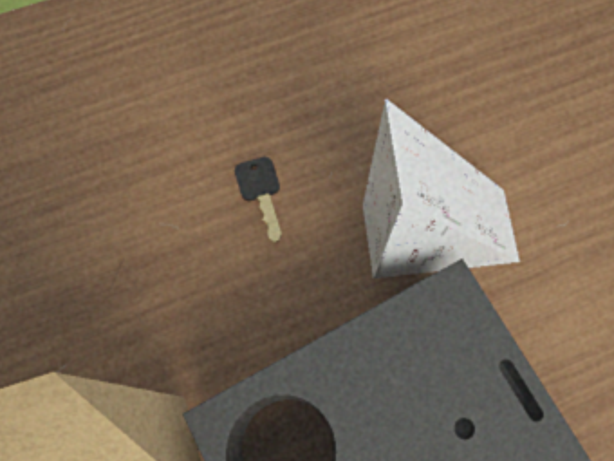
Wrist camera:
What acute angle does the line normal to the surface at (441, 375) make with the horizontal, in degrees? 90°
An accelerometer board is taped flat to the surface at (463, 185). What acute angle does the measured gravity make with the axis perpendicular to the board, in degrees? 55°
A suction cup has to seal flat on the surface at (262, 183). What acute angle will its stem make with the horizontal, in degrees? 89°
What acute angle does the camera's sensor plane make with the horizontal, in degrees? 18°
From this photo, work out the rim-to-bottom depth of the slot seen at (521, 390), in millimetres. 12 millimetres
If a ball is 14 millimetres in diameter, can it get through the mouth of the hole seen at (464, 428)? no
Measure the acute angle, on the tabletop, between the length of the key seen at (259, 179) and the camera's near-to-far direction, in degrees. 14°
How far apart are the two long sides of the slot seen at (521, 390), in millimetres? 6 millimetres
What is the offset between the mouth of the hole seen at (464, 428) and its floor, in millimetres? 9 millimetres
